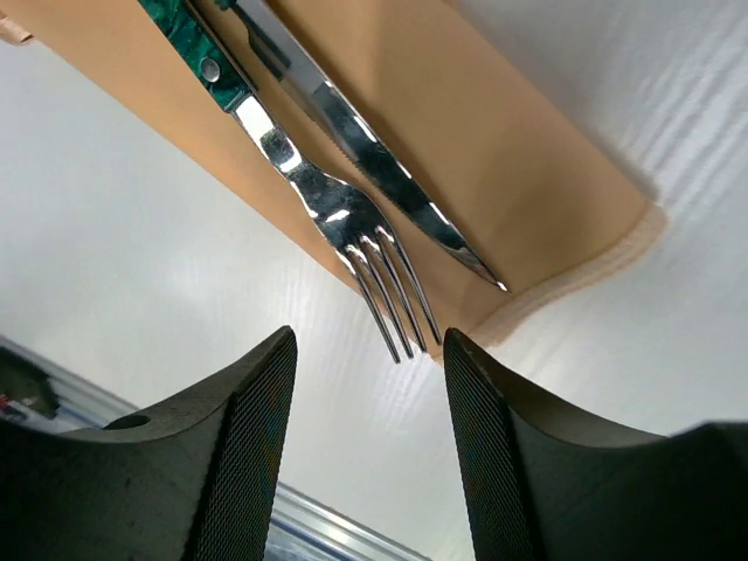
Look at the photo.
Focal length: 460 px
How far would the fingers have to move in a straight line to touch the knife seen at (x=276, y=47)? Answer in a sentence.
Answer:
The knife is 3.6 inches away.
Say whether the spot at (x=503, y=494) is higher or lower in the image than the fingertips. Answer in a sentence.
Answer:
In the image, the spot at (x=503, y=494) appears lower than the fingertips.
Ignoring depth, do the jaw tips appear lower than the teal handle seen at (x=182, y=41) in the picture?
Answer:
Yes.
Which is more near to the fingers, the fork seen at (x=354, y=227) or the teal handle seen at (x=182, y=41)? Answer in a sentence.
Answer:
Closer one's the fork.
